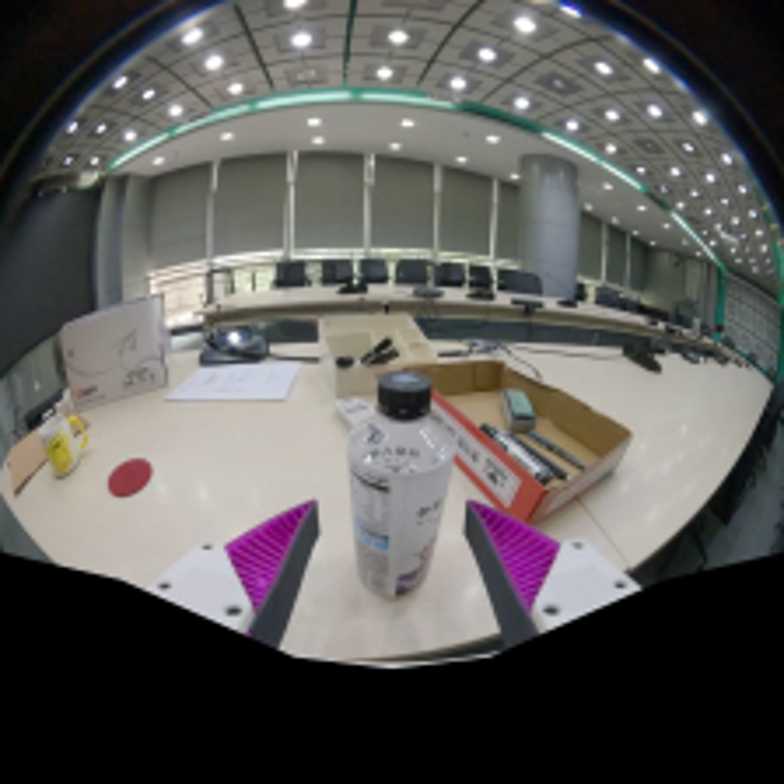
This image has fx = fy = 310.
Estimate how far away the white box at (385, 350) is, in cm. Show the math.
Physical span ≈ 22.9 cm
Edge pixels: (322, 358), (430, 346)
Apparent span = √((430 - 322)² + (358 - 346)²) = 109 px
Distance from the camera = focal length × physical span / apparent span = 310 × 22.9 / 109 = 65.1 cm
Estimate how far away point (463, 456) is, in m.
0.391
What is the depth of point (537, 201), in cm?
360.4
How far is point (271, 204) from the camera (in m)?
4.088
